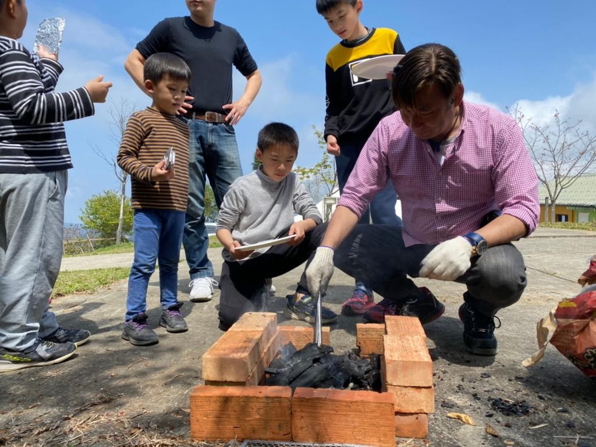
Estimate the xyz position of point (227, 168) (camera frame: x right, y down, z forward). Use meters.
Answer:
(-0.55, -0.43, 3.35)

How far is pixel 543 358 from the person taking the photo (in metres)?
1.98

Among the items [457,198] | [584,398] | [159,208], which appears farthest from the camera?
[159,208]

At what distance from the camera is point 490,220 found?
84.7 inches

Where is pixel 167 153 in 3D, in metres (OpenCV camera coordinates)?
(-0.73, -0.39, 2.38)

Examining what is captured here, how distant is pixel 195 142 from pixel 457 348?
226cm

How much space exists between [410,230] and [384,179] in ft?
1.03

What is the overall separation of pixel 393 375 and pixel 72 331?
186 cm

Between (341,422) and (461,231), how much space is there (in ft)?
4.14

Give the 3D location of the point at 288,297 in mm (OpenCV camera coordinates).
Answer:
(-63, 485, 2814)

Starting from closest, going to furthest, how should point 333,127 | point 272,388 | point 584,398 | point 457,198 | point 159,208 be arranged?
point 272,388, point 584,398, point 457,198, point 159,208, point 333,127

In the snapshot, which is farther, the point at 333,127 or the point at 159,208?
the point at 333,127

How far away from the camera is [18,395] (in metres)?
1.70

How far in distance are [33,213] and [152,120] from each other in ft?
3.01

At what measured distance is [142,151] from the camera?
257 cm

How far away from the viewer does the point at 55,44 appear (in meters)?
2.34

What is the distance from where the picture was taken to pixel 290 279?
13.9 ft

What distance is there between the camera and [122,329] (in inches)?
102

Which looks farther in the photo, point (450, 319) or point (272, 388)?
point (450, 319)

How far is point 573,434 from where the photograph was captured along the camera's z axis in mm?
1329

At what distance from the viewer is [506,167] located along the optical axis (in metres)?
1.96

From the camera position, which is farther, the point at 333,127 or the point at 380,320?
the point at 333,127

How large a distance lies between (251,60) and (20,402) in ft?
9.85
